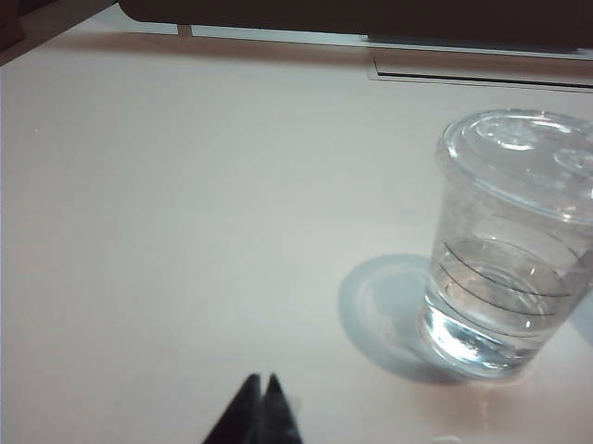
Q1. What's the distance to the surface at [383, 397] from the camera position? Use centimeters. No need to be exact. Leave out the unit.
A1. 22

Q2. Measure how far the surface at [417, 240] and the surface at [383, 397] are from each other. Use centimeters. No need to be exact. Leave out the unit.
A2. 14

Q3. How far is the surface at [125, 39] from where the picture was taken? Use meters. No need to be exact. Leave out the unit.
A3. 0.70

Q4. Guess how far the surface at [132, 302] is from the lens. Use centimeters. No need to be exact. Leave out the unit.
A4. 27

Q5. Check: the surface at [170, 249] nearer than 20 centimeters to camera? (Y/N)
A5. N

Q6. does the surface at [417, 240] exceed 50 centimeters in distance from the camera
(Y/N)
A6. N

